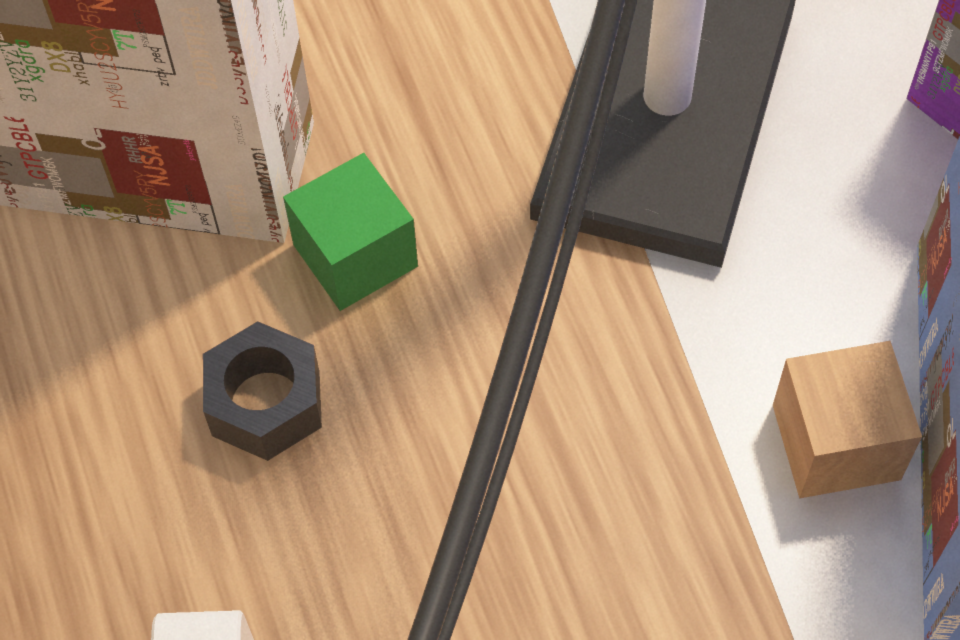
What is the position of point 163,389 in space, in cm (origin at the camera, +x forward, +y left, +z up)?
(64.1, 11.2, -2.5)

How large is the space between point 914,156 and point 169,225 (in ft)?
0.92

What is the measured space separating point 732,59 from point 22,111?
0.26 m

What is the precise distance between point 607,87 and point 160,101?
0.18 meters

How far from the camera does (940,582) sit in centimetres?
57.3

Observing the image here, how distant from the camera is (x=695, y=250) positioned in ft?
2.14

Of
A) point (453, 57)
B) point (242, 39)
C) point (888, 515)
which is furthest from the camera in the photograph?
point (453, 57)

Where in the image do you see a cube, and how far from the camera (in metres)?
(845, 419), 0.591 metres

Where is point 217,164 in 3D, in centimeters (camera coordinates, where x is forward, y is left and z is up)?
(62.6, 9.1, 5.4)

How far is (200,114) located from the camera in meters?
0.60

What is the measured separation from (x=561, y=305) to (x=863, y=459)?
0.407ft

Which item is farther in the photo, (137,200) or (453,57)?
(453,57)

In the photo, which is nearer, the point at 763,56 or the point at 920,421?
the point at 920,421

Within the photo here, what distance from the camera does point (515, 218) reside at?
0.67 metres

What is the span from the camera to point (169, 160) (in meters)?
0.63

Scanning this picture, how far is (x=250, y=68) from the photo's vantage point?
1.896ft

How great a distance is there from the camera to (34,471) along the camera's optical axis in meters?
0.63

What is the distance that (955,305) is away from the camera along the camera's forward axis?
0.58 m
